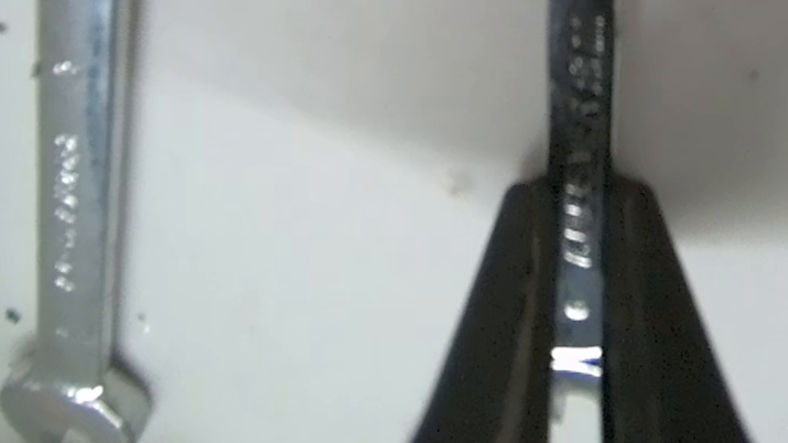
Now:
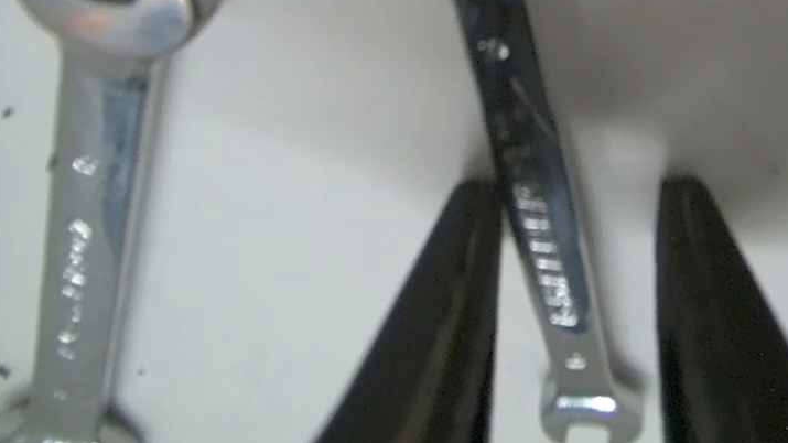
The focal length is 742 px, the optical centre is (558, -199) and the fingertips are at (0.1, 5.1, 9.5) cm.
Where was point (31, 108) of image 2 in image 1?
[15, 18]
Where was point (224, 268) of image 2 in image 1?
[213, 197]
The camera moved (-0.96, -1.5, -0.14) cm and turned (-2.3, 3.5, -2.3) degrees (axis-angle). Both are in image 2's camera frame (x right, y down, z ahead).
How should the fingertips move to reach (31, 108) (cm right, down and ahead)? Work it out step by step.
Same point in image 1: (15, 18)
Lens distortion: small
Corrected for the turn = (15, 18) rotated by (2.3, -3.5, 2.3) degrees = (-60, -28)
Parallax in y = -28 - 108 = -136 px
Pixels from centre = -28 - (-199) = 171 px
Depth = (focal length * move down - pixels from centre * move ahead) / parallax = (742 * (-1.5) - 171 * (-0.14)) / (-136) = (-1113 - (-23.94)) / (-136) = -1089.06 / (-136) = 8.0 cm
Right of the camera ≈ -5.7 cm
Down from the camera ≈ 3.1 cm
From the fingertips = (right, down, depth) - fingertips = (-5.7, 3.1, 8.0) - (0.1, 5.1, 9.5) = (-5.8, -2.0, -1.5) cm
Between the fingers? no
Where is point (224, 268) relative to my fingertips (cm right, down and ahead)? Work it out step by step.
Same point in image 1: (213, 197)
Lens distortion: small
Corrected for the turn = (213, 197) rotated by (2.3, -3.5, 2.3) degrees = (149, 156)
Parallax in y = 156 - 268 = -112 px
Pixels from centre = 156 - (-199) = 355 px
Depth = (focal length * move down - pixels from centre * move ahead) / parallax = (742 * (-1.5) - 355 * (-0.14)) / (-112) = (-1113 - (-49.7)) / (-112) = -1063.3 / (-112) = 9.5 cm
Right of the camera ≈ -4.3 cm
Down from the camera ≈ 5.6 cm
From the fingertips = (right, down, depth) - fingertips = (-4.3, 5.6, 9.5) - (0.1, 5.1, 9.5) = (-4.4, 0.5, 0.0) cm
Between the fingers? maybe
